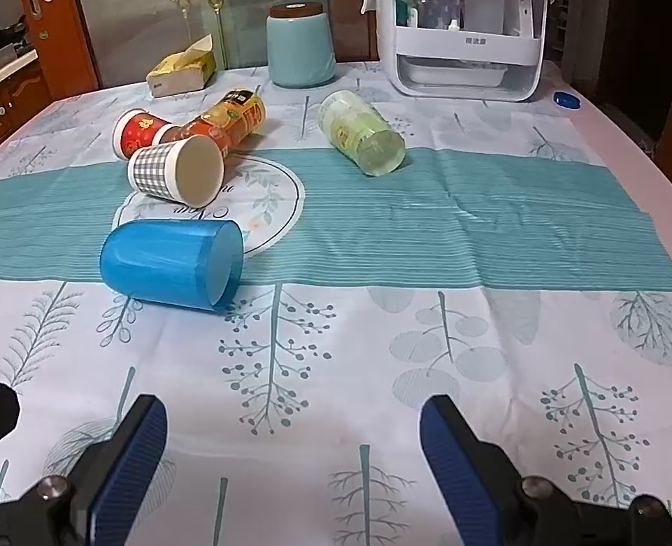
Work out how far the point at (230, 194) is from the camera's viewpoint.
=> 0.427 m
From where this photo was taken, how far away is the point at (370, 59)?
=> 0.792 m
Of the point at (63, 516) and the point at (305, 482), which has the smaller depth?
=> the point at (63, 516)
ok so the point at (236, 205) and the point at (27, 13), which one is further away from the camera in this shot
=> the point at (27, 13)
